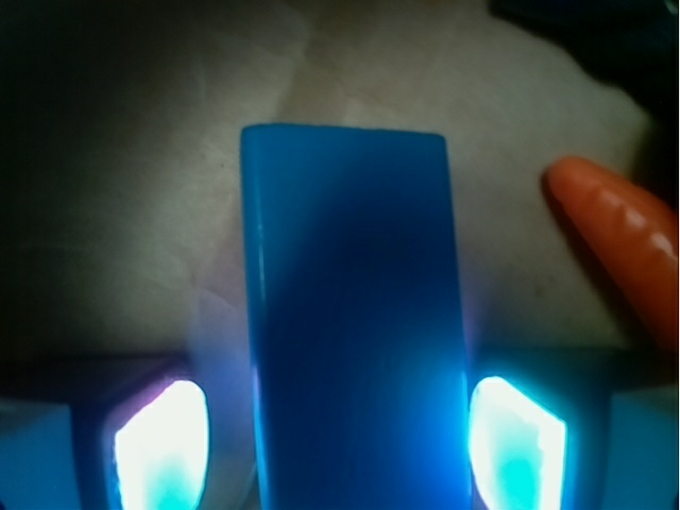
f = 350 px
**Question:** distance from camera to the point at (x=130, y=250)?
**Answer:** 0.070 metres.

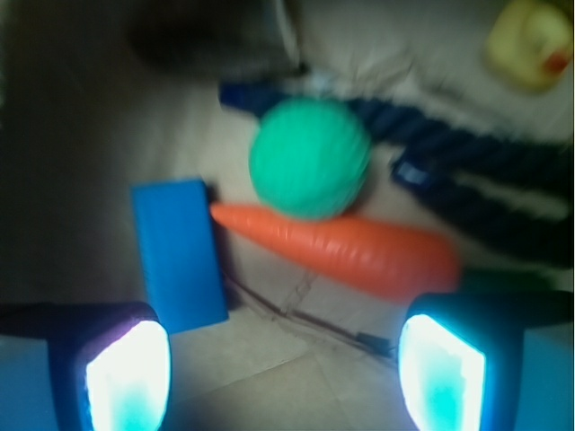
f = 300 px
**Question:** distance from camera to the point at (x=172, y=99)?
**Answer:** 0.133 metres.

